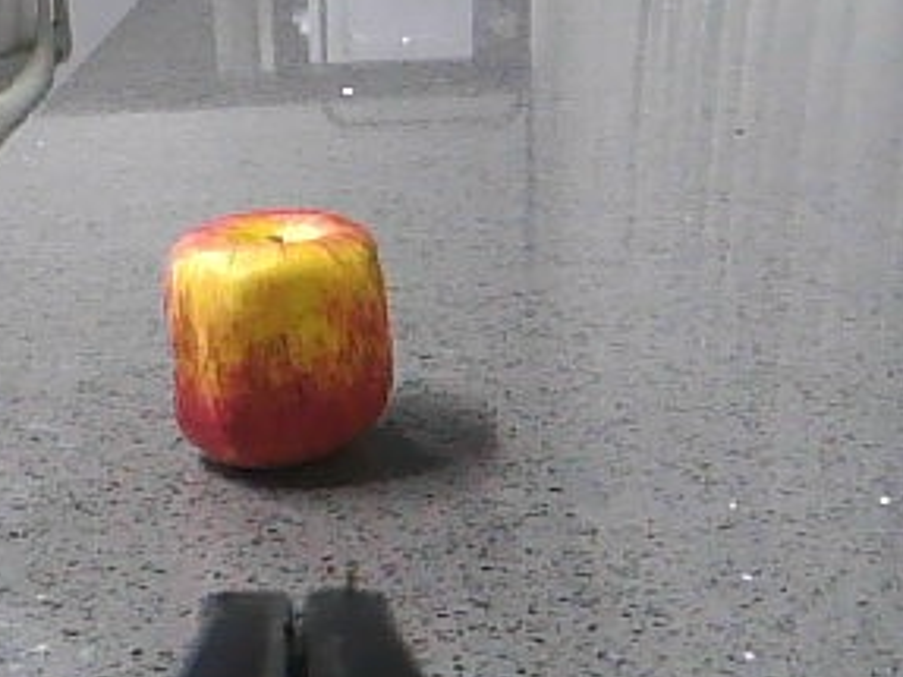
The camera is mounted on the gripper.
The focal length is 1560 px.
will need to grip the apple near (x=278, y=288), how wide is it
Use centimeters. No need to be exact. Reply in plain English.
The true width of the apple near (x=278, y=288) is 6cm.

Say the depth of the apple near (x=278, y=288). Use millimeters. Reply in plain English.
The z-distance from the camera to the apple near (x=278, y=288) is 418mm.

